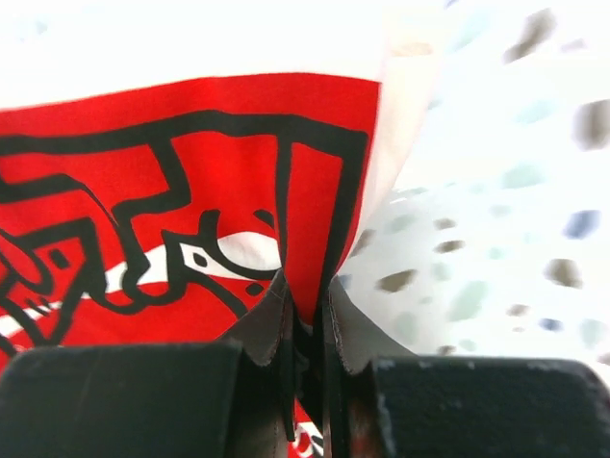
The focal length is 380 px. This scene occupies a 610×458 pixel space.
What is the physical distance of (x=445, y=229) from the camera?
0.18 meters

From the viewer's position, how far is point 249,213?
150 mm

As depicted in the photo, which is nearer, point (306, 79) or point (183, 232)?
point (306, 79)

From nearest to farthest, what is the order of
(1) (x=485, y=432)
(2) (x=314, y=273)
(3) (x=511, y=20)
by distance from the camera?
(1) (x=485, y=432) → (2) (x=314, y=273) → (3) (x=511, y=20)

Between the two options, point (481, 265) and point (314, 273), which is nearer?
point (314, 273)

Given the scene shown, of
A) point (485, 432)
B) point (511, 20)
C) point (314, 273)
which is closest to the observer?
point (485, 432)

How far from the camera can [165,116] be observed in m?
0.15

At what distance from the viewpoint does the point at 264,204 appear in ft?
0.48

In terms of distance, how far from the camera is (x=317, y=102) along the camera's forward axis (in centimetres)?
12.6

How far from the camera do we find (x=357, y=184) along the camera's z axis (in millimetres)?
128

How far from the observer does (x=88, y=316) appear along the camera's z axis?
187 mm

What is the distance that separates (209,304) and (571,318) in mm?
184

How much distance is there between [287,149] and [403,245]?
8.3cm

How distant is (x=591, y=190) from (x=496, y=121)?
0.06m

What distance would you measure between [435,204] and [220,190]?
0.317 feet

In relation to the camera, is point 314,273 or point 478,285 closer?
point 314,273

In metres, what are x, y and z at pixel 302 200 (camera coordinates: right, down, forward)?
(-0.001, -0.009, 0.125)

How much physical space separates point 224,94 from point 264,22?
28 millimetres

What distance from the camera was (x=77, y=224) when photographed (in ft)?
0.55

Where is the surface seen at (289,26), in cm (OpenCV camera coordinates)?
(-0.5, -6.8, 12.8)

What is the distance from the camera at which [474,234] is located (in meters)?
0.18

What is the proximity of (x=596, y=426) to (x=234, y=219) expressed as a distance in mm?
137

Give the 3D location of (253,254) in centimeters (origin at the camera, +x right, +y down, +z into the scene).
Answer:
(-2.1, 1.1, 15.8)
